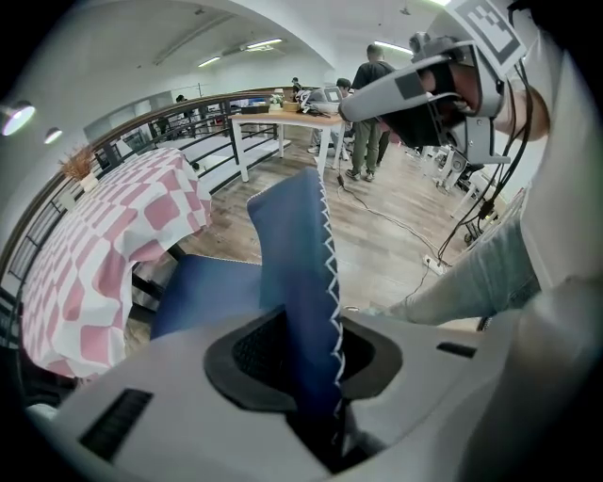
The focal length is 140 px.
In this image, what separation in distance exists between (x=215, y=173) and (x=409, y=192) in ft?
8.857

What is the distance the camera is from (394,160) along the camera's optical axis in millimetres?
2580

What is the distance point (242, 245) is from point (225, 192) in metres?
0.806

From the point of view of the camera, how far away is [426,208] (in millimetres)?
1560

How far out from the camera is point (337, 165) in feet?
6.445

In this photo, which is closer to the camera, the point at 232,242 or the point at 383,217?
the point at 232,242

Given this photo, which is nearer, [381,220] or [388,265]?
[388,265]

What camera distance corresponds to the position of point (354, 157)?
1622mm

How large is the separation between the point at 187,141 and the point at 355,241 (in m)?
4.948

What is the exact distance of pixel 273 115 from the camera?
933 millimetres

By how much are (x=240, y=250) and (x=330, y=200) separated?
1.008 meters

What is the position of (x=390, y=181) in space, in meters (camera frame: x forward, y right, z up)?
(1.895, 1.400, 0.893)

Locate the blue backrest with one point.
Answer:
(294, 246)

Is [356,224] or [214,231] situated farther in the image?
[356,224]

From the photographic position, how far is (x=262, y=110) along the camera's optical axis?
1022 mm

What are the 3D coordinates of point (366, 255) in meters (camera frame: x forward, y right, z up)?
(1.063, 0.531, -0.135)

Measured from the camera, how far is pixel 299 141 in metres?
2.738

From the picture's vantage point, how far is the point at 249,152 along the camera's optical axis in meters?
2.038
